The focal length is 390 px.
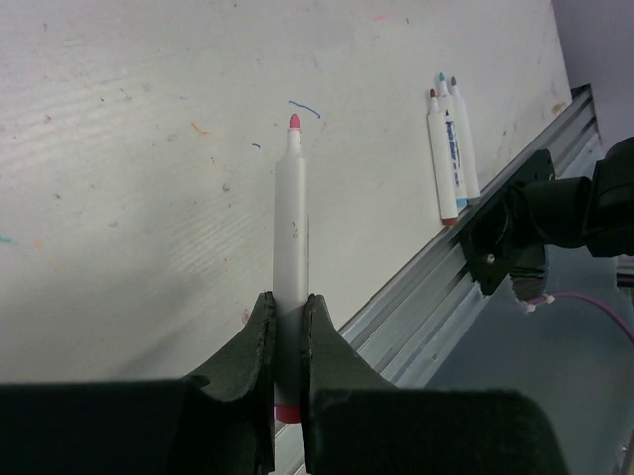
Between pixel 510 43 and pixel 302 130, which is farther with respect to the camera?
pixel 510 43

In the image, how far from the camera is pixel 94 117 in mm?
168

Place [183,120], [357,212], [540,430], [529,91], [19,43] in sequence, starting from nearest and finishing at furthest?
1. [540,430]
2. [19,43]
3. [183,120]
4. [357,212]
5. [529,91]

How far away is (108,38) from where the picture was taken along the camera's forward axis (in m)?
0.17

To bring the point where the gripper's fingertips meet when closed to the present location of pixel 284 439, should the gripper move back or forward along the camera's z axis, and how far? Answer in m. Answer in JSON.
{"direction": "back", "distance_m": 0.062}

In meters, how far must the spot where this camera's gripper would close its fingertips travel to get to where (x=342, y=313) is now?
0.11

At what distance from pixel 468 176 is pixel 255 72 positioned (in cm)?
20.9

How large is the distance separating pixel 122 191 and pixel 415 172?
0.21 metres

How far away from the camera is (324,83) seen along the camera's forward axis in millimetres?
249

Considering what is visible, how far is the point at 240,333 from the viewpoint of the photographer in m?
0.10

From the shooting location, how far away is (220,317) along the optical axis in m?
0.20

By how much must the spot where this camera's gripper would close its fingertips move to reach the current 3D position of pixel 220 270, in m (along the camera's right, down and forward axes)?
(-0.046, -0.009, 0.056)

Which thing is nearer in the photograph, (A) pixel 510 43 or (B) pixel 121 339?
(B) pixel 121 339

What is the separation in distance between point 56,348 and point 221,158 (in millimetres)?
115

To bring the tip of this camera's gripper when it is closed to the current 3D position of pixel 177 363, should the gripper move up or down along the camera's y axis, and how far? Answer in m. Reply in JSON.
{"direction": "down", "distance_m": 0.036}

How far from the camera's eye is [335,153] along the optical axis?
0.25 metres

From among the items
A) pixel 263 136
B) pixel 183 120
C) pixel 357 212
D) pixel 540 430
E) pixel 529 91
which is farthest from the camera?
pixel 529 91

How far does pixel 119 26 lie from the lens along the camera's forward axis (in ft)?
0.57

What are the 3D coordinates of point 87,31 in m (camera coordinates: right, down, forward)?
(-0.103, -0.091, 0.166)

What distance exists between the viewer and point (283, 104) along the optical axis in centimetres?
23.0

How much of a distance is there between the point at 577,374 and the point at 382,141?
0.44 metres

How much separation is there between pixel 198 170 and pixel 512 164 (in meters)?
0.34

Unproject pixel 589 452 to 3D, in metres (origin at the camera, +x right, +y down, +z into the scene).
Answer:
(0.368, 0.293, 0.527)

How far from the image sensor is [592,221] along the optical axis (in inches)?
12.12

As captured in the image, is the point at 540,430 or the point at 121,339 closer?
the point at 540,430

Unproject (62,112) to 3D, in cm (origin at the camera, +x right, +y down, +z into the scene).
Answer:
(-10.9, -5.4, 16.1)
